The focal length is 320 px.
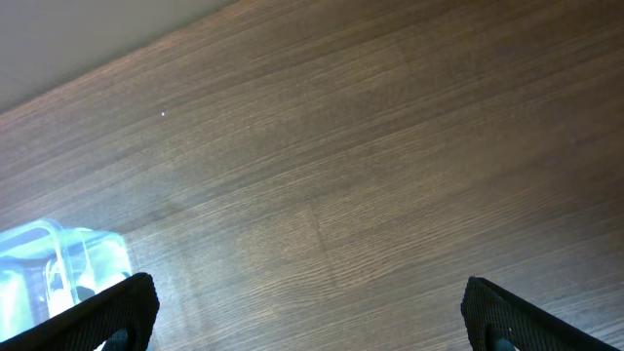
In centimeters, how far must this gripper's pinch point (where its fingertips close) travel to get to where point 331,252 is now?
25.7

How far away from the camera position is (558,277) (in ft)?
1.026

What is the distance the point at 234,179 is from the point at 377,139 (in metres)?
0.173

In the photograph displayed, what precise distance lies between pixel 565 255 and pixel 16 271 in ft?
2.050

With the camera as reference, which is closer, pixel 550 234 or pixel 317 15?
pixel 550 234

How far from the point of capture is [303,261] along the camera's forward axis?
0.348 metres

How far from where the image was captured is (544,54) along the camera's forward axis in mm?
354

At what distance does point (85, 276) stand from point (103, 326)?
1.269 ft

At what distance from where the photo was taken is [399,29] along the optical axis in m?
0.381

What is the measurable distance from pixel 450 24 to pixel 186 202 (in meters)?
0.380

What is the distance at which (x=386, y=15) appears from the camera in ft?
1.270

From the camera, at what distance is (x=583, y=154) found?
330mm

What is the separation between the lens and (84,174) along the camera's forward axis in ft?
1.316

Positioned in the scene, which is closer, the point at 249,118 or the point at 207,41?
the point at 249,118

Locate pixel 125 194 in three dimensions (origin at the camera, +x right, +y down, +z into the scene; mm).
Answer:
(-228, 25, 389)

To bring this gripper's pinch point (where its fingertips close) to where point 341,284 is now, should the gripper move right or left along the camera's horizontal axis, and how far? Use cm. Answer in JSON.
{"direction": "right", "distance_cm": 3.5}

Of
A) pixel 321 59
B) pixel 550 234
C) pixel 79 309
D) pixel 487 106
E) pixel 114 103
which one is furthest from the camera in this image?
pixel 114 103

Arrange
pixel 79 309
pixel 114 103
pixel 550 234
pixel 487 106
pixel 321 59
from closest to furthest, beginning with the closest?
pixel 79 309
pixel 550 234
pixel 487 106
pixel 321 59
pixel 114 103

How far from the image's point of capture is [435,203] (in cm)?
34.1

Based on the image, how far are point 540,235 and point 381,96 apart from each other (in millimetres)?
223

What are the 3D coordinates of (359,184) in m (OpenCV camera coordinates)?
(0.056, 0.012, 0.355)

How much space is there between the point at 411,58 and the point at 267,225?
25.9 centimetres

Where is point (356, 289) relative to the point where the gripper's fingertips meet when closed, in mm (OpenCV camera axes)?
(50, 87, 241)

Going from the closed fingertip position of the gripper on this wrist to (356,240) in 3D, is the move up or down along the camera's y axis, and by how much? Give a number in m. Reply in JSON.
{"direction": "down", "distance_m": 0.037}

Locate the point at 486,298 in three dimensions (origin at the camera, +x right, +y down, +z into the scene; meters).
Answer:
(0.047, 0.033, 0.083)

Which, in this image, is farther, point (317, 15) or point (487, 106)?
point (317, 15)

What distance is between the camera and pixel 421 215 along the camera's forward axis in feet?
1.117
